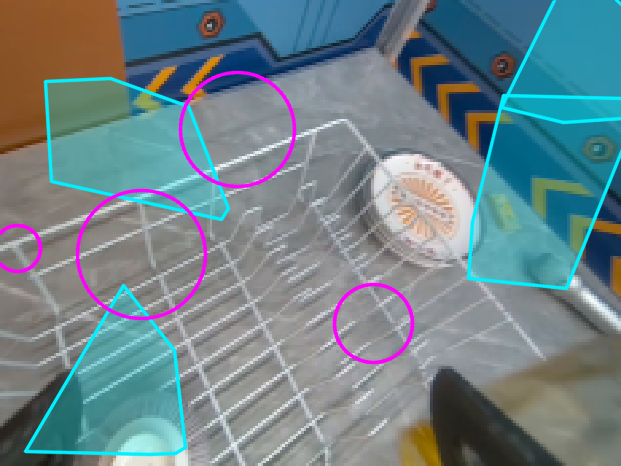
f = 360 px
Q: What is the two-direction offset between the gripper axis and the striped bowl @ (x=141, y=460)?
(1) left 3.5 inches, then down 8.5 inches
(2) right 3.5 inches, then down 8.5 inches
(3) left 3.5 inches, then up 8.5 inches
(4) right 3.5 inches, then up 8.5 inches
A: 1
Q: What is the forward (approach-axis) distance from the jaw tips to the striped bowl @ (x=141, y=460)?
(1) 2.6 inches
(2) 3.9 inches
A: 2
